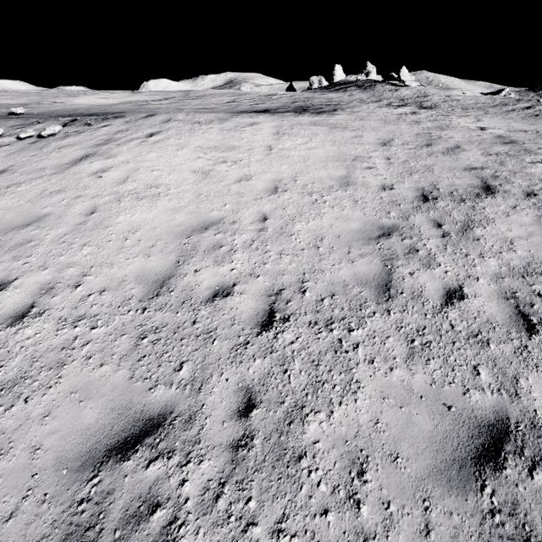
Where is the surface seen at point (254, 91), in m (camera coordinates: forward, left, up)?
(29.33, 1.79, 19.38)

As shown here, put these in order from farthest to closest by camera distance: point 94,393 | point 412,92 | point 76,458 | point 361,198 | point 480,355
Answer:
1. point 412,92
2. point 361,198
3. point 480,355
4. point 94,393
5. point 76,458

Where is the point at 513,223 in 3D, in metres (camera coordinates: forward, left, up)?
(6.46, -5.79, 1.12)

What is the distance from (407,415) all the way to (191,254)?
4.52 m

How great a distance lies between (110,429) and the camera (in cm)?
329

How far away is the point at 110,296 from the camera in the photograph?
4809 mm

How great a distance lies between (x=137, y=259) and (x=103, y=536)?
4110 mm

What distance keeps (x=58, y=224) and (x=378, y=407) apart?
7344 millimetres

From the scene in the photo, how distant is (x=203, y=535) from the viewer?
8.54 feet

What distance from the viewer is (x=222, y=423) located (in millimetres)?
3314

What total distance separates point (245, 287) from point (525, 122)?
23752 millimetres

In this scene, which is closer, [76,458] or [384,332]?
[76,458]

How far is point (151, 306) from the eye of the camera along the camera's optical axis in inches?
184

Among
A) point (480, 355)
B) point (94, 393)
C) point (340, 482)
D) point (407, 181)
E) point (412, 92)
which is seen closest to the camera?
point (340, 482)

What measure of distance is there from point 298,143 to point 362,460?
31.7 ft

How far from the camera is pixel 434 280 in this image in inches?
198

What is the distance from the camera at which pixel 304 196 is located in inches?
285

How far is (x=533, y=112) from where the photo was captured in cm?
2003

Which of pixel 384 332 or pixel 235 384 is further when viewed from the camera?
pixel 384 332

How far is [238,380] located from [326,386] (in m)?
1.19

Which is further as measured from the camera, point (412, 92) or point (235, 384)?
point (412, 92)

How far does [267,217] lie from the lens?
21.3 feet

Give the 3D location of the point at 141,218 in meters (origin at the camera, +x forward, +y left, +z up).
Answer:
(6.32, 3.03, 1.21)
